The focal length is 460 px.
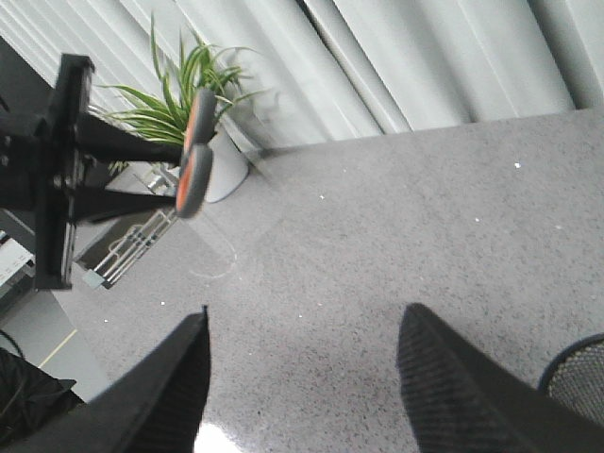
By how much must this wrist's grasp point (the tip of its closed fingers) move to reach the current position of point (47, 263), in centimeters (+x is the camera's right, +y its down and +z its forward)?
(-16.9, -0.1, 18.6)

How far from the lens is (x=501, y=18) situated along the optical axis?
57.2 centimetres

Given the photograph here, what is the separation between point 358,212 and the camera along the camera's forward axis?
0.73 metres

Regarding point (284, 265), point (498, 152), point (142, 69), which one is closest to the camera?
point (498, 152)

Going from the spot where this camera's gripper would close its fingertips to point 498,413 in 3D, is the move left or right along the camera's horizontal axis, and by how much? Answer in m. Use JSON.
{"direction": "right", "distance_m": 0.027}

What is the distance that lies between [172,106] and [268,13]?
0.35 m

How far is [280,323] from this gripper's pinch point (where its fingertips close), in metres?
0.53

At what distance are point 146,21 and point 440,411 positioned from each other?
1215 mm

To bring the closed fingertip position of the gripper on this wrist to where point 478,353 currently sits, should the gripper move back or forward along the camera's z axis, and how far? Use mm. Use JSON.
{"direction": "back", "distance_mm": 29}

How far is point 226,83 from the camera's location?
1.05 m

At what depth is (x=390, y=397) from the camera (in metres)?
0.44

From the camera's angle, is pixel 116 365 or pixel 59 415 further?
pixel 59 415

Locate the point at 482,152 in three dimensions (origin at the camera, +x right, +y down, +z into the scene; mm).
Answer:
(247, -90, 647)

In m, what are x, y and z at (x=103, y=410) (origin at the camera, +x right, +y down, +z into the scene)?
(-0.032, 0.030, 0.073)

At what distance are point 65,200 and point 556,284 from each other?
0.41m

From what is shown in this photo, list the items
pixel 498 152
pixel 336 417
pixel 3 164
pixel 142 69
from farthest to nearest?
pixel 142 69, pixel 498 152, pixel 336 417, pixel 3 164

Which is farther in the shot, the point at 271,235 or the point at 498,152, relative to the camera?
the point at 271,235

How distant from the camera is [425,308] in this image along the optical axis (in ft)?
0.36

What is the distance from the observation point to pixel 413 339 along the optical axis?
0.10 m

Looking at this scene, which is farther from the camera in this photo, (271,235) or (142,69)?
(142,69)

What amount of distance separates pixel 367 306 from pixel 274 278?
218mm

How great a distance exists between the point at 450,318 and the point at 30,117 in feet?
1.31

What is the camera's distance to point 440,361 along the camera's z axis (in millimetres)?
87

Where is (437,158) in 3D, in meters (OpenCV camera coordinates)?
(0.201, -0.089, 0.706)

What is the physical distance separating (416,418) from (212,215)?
3.469 ft

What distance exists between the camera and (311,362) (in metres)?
0.54

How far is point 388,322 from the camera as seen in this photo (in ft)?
1.69
